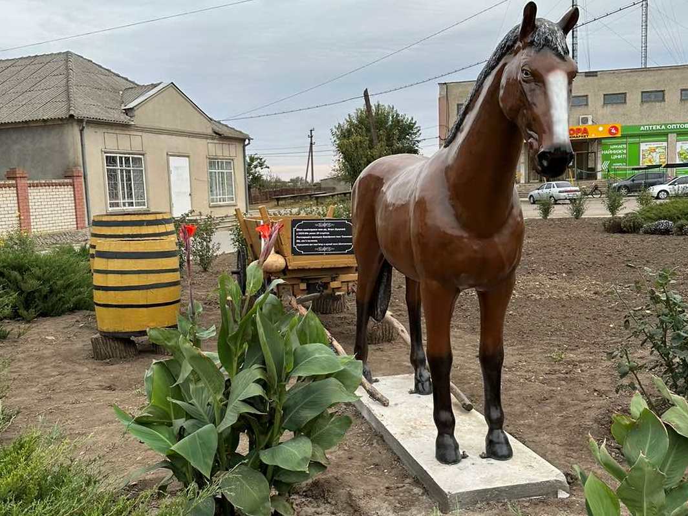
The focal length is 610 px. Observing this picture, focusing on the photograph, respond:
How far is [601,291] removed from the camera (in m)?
7.71

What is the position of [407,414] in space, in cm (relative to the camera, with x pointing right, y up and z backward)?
(38, -94, -369)

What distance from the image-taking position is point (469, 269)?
2803 millimetres

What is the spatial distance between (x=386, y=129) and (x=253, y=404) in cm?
3403

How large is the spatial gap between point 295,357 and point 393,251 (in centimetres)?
114

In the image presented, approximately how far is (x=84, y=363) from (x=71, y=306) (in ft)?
7.74

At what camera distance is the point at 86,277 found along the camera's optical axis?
7.83 meters

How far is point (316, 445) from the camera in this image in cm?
259

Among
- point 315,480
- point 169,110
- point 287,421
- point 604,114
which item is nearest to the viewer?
point 287,421

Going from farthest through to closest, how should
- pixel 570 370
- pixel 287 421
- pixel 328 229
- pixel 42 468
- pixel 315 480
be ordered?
pixel 328 229 → pixel 570 370 → pixel 315 480 → pixel 287 421 → pixel 42 468

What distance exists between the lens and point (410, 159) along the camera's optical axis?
405 centimetres

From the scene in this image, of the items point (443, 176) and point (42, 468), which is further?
point (443, 176)

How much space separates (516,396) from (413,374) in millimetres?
786

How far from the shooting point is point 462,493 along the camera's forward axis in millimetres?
2740

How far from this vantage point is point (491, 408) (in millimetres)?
3126

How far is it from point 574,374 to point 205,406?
3.23 meters

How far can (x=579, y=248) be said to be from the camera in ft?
37.5

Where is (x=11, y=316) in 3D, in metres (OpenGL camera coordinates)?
(-3.86, -0.68, -7.08)

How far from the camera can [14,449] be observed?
7.30 feet

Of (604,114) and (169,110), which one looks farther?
(604,114)

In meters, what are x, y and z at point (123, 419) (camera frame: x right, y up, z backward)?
(-0.86, -0.63, -2.39)

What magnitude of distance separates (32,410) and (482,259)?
126 inches

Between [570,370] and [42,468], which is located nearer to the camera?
[42,468]
